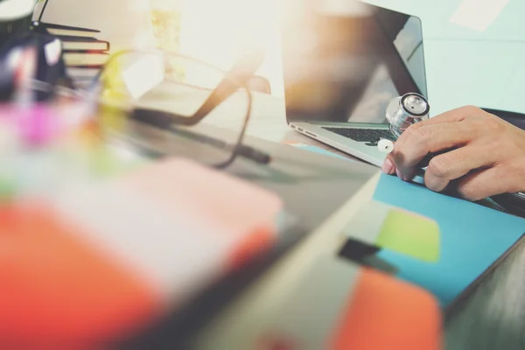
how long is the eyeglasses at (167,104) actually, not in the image I'd say 0.136 m.
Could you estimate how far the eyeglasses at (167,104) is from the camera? Roughly 0.227 m.
